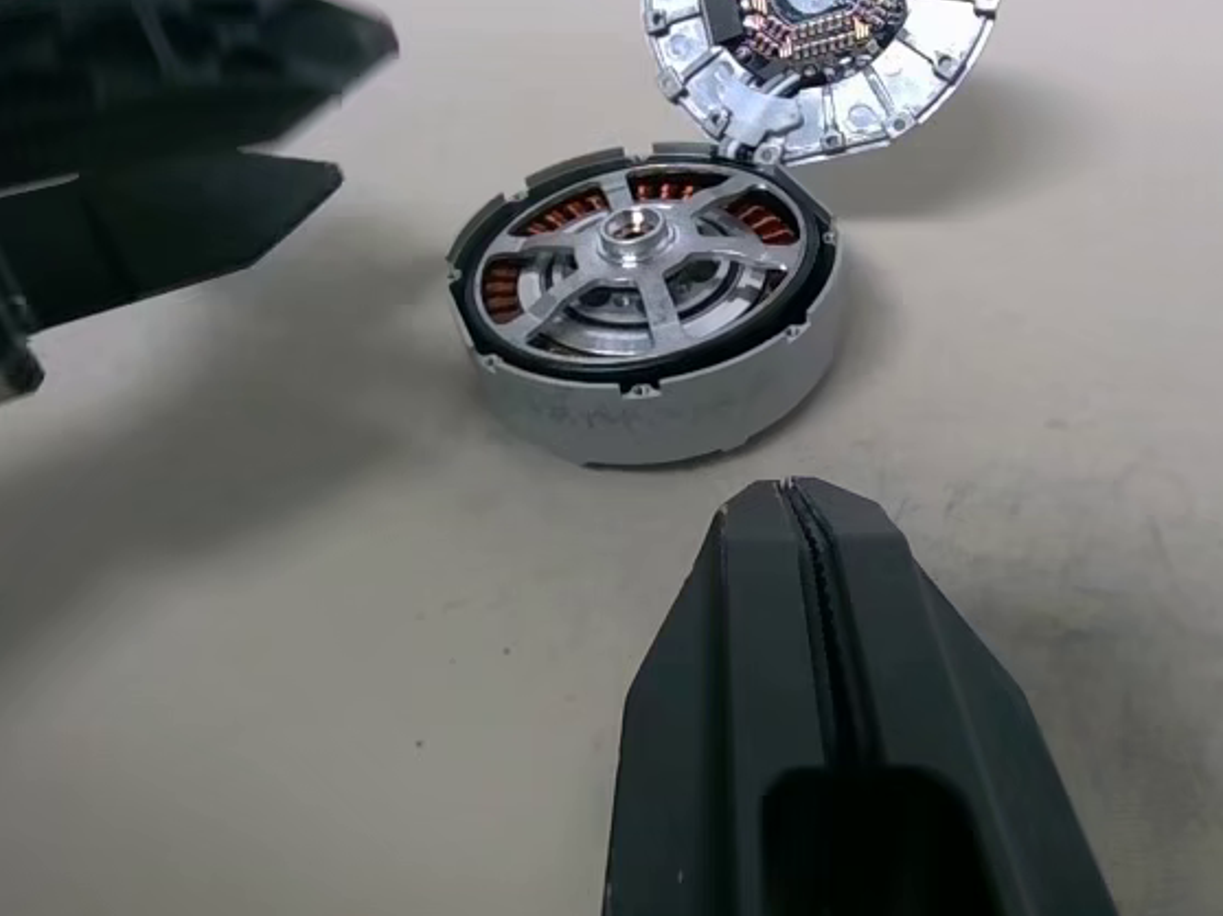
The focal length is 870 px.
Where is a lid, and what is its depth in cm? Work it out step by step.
Pixel: (816, 14)
Edge pixels: (645, 24), (991, 24)
Apparent size = 991 - 645 = 346 px
Real size ≈ 8.9 cm
Distance from the camera = focal length * real size / apparent size = 870 * 8.9 / 346 = 22.4 cm
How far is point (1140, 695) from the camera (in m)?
0.147
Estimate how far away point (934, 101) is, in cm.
21.1
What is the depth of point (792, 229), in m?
0.213
